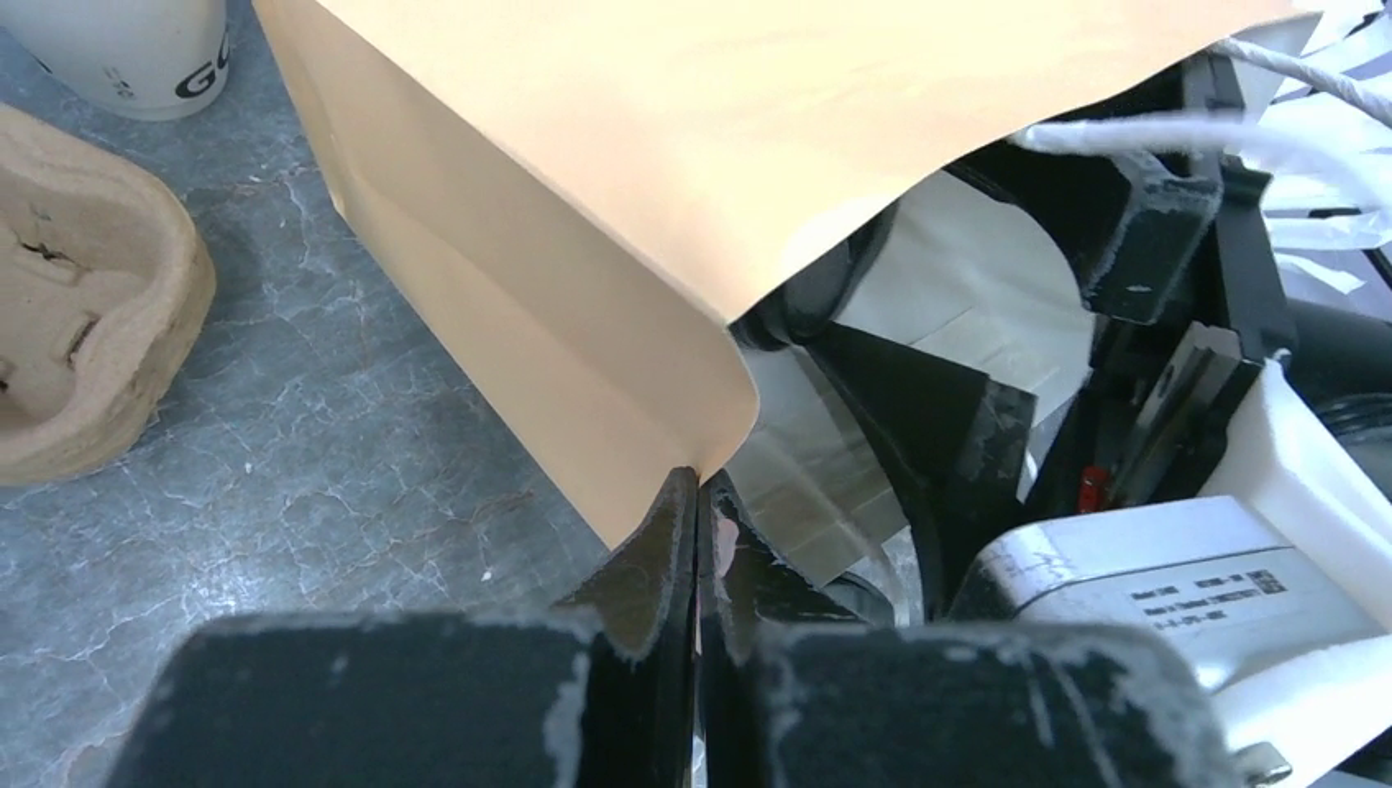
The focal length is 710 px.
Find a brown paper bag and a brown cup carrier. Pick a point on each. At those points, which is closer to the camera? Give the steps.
Brown paper bag: at (601, 160), depth ≈ 12.0 cm
Brown cup carrier: at (104, 255), depth ≈ 24.2 cm
Comparison: 12.0 < 24.2
Closer to the camera: brown paper bag
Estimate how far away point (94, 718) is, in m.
0.254
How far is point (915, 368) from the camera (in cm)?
22.9
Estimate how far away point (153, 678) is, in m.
0.263
